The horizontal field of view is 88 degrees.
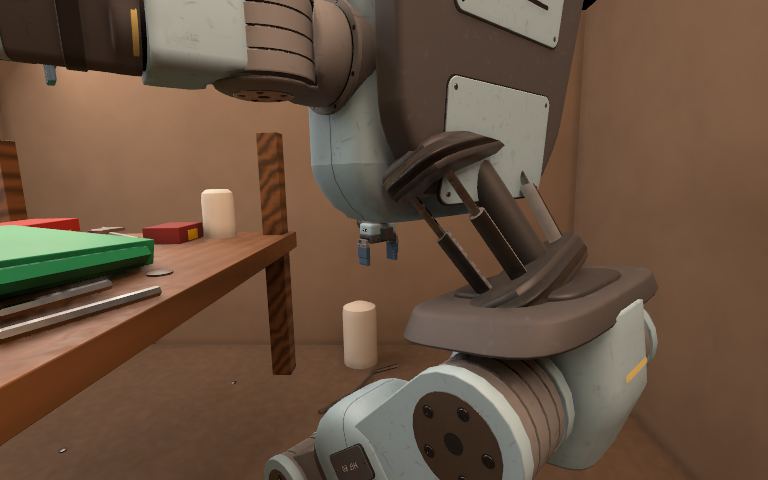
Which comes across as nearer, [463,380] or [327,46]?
[463,380]

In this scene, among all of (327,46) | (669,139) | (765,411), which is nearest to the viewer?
(327,46)

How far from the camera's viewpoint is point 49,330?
46.9 centimetres

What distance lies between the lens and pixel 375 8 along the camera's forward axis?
0.422 metres

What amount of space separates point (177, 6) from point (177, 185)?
216.8 centimetres

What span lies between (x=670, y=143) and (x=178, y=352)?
2.584m

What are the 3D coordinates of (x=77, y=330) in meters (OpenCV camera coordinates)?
(-0.359, 0.106, 0.467)

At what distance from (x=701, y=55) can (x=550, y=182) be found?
3.171ft

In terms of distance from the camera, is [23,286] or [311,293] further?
[311,293]

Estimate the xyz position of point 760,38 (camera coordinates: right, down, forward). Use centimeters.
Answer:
(97.8, -52.4, 103.6)

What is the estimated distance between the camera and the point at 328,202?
224.8cm

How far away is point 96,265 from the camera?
0.636 meters

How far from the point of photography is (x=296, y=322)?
2375 mm

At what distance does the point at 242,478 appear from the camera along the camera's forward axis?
134.0 centimetres

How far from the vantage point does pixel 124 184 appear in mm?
2291

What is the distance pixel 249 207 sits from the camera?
227.6cm

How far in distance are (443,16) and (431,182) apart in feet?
0.590

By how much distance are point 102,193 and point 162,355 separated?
99.8 cm

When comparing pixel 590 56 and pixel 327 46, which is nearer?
pixel 327 46

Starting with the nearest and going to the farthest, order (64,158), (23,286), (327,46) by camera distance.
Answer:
(327,46)
(23,286)
(64,158)

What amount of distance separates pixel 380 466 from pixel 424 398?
13.8cm

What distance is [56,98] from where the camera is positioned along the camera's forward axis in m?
2.231

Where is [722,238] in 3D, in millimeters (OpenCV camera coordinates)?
(992, -4, 1168)
